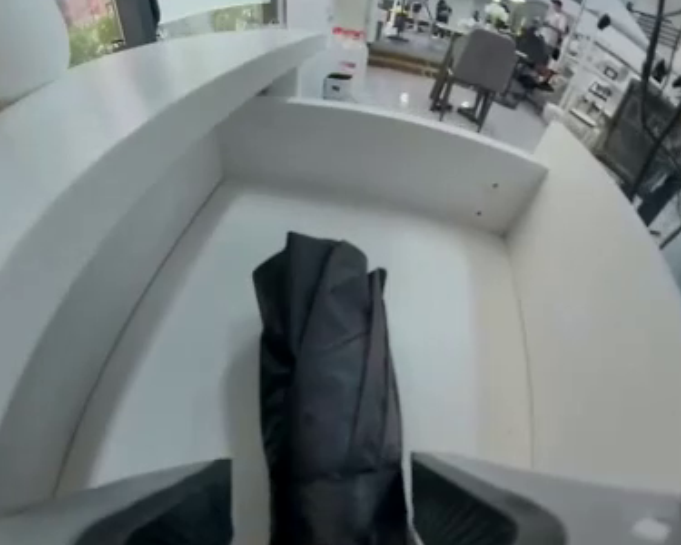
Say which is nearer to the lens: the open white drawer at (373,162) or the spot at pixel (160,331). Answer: spot at pixel (160,331)
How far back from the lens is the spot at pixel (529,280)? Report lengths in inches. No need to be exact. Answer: 8
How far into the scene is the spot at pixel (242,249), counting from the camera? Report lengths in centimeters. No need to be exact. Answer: 20
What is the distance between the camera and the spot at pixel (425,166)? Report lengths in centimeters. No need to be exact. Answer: 22
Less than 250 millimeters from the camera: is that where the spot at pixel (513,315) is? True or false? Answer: true
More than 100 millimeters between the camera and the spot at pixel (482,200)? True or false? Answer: true
